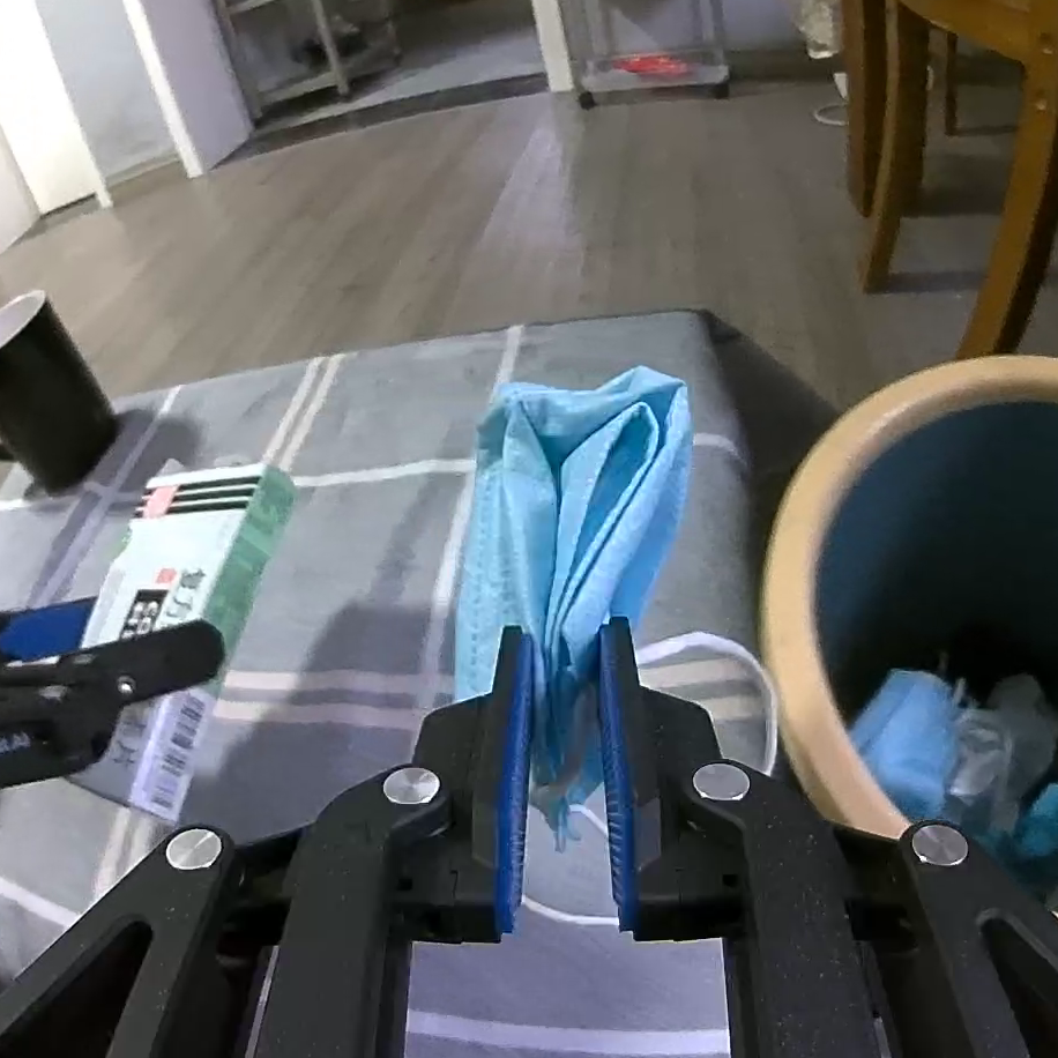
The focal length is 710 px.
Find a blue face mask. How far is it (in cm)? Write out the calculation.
Position in the image: (582, 478)
Opposite edges: (540, 804), (591, 390)
Span in the image = sqrt((591 - 540)^2 + (804 - 390)^2) = 417 px
True span: about 8.1 cm
Depth = focal length * true span / span in the image = 710 * 8.1 / 417 = 13.8 cm
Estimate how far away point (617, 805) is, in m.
0.080
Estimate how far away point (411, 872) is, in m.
0.068
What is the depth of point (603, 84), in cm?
142.9
